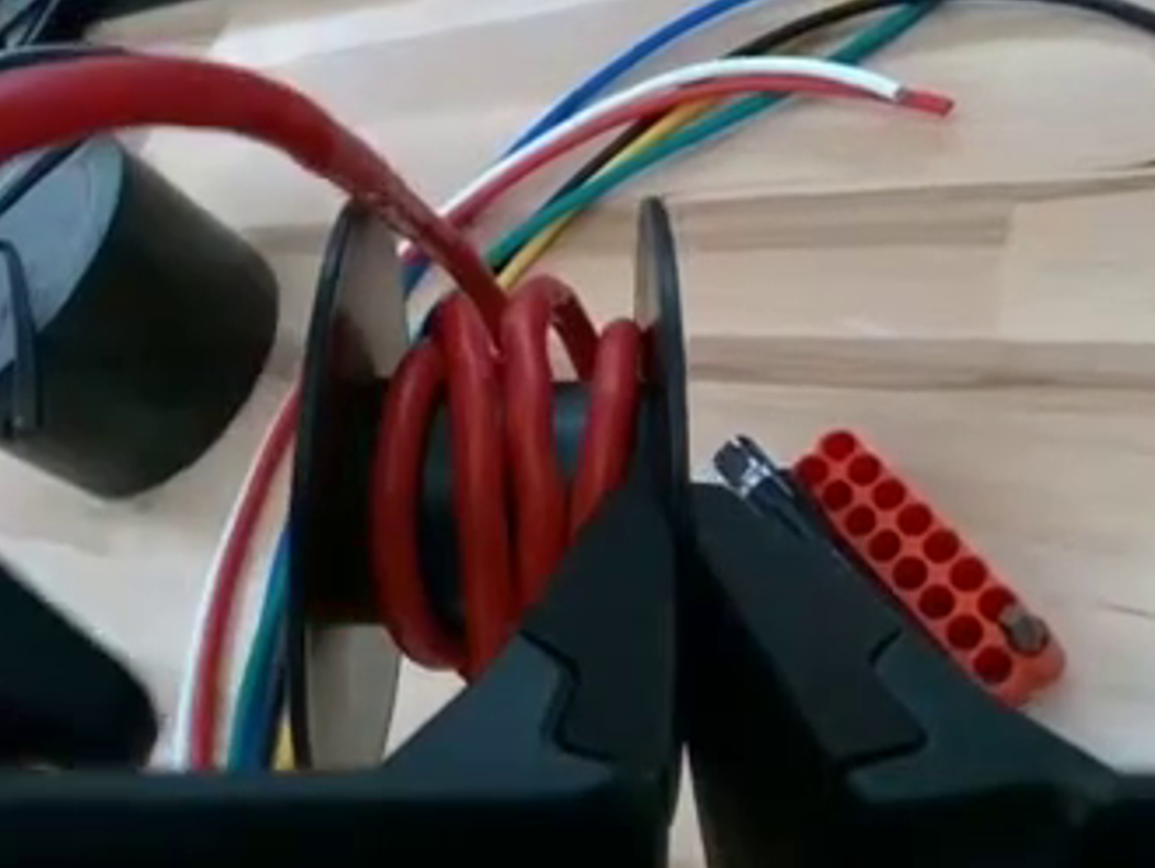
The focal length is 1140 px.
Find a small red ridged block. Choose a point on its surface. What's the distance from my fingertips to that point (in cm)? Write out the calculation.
Where the fingertips would meet: at (683, 521), depth ≈ 10.9 cm
Small red ridged block: at (908, 547), depth ≈ 22.8 cm
Forward = object depth − fingertip depth = 22.8 − 10.9 = 11.9 cm
Right of the fingertips ≈ 5.7 cm
Down from the fingertips ≈ 2.6 cm
Distance = √(forward² + right² + down²) = √(11.9² + 5.7² + 2.6²) = 13.4 cm
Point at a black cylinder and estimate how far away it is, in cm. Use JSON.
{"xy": [145, 281], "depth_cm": 34.7}
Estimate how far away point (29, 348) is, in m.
0.32
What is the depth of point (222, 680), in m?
0.32
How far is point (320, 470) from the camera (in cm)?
11.2
